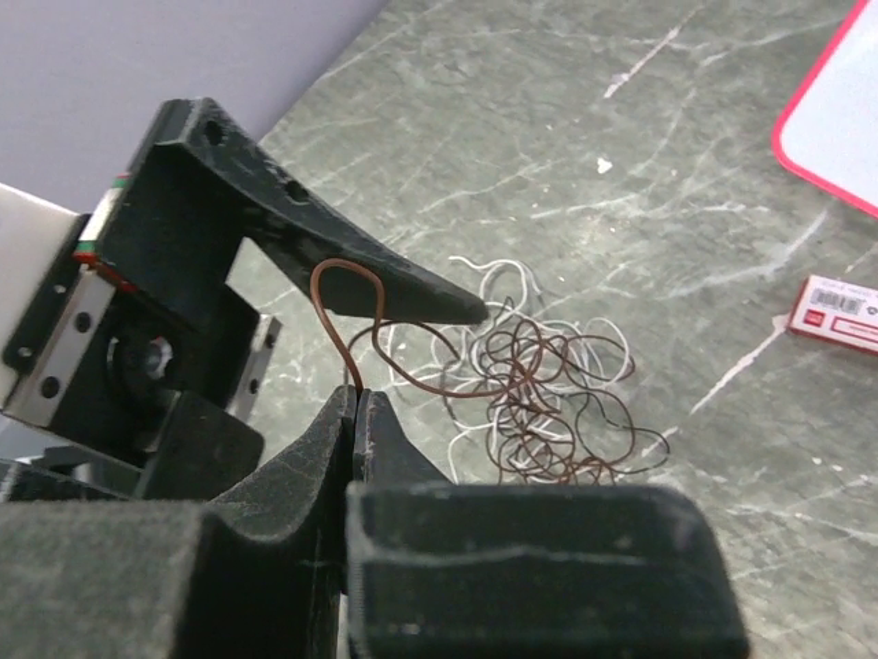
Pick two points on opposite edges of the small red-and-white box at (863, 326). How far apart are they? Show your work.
Physical size ≈ 3.8 cm
Edges: (858, 348), (874, 290)
Size in the image = √((874 − 858)² + (348 − 290)²) = 60 px
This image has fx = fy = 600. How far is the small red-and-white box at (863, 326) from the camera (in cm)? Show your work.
Distance from the camera = focal length × physical size / size in the image = 600 × 3.8 / 60 = 38.0 cm
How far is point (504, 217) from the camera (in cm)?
50.7
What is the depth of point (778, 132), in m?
0.408
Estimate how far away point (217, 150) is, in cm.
18.3
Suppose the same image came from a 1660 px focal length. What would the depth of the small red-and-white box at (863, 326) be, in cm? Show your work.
Distance from the camera = focal length × physical size / size in the image = 1660 × 3.8 / 60 = 105.1 cm
